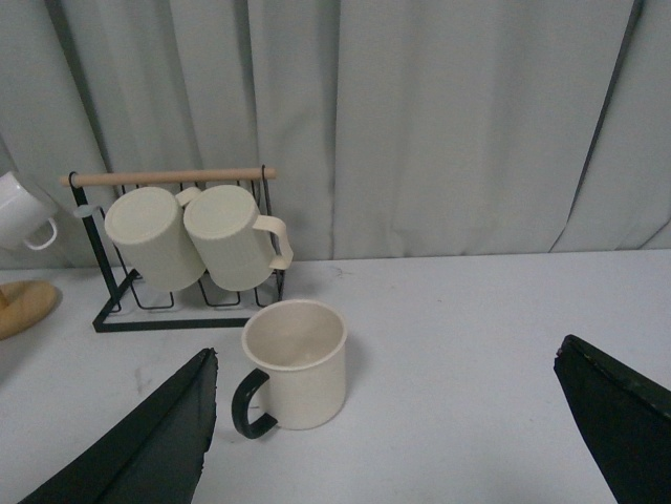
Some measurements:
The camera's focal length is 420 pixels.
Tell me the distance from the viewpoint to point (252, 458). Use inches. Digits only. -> 14.2
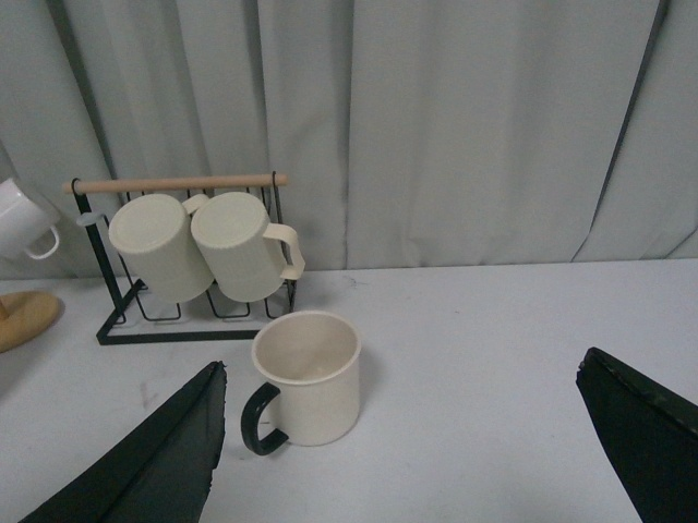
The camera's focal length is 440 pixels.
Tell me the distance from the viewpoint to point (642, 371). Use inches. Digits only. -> 18.0
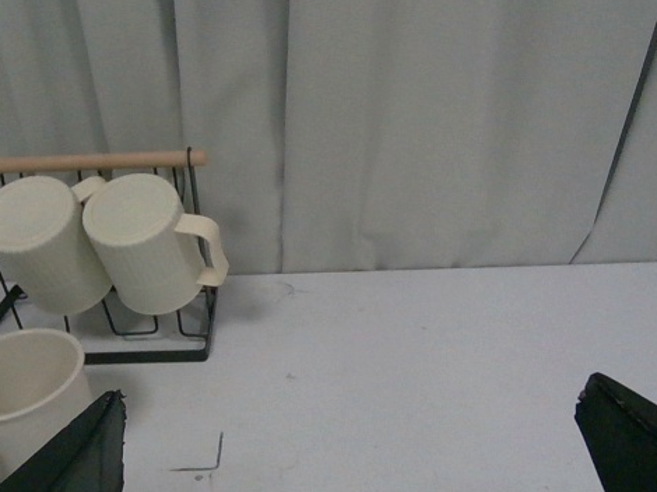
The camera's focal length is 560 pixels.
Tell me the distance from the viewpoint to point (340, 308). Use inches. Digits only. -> 22.9
